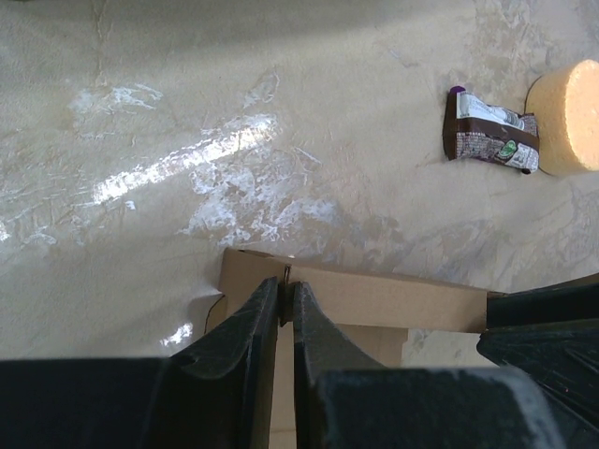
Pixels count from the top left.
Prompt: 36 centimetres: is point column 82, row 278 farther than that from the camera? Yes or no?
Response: No

